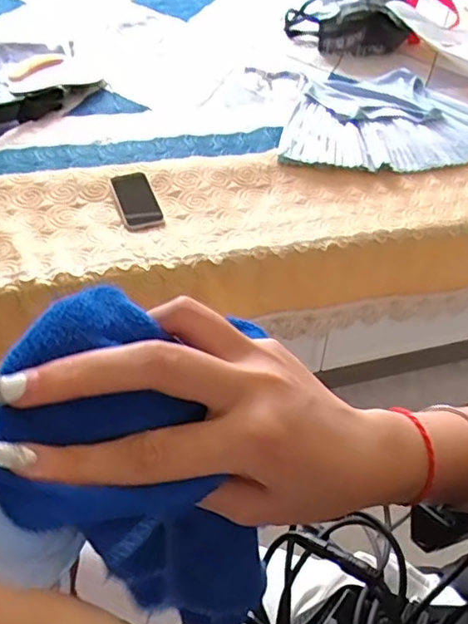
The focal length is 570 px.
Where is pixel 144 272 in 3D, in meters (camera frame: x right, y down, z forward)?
(-0.149, -0.066, 0.962)

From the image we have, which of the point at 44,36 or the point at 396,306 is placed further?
the point at 44,36

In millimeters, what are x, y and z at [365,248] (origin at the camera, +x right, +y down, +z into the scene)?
(243, -118, 1044)

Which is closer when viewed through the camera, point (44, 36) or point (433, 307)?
point (433, 307)

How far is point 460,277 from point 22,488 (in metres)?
1.116

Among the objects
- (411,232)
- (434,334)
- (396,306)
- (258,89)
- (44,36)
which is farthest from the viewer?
(44,36)

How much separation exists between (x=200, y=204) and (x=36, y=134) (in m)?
0.411

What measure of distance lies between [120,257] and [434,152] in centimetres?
69.7

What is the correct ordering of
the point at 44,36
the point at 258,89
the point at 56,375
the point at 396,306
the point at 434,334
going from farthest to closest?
1. the point at 44,36
2. the point at 258,89
3. the point at 434,334
4. the point at 396,306
5. the point at 56,375

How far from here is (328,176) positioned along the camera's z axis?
1153 mm

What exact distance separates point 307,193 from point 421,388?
55.0 cm

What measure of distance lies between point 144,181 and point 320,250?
0.366 meters

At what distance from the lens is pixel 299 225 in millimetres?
1055

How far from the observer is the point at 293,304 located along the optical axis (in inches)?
42.91

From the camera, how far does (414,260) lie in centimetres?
109.6

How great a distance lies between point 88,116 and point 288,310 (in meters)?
0.614

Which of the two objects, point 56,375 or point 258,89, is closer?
point 56,375

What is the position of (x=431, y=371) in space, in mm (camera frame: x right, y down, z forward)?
(477, 145, 1341)

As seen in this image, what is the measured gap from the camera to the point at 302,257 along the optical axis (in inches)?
40.35

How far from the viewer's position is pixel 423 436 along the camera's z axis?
273 mm

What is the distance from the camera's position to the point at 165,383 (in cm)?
19.7

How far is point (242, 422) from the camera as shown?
0.199 meters

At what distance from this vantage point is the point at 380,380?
4.356 feet
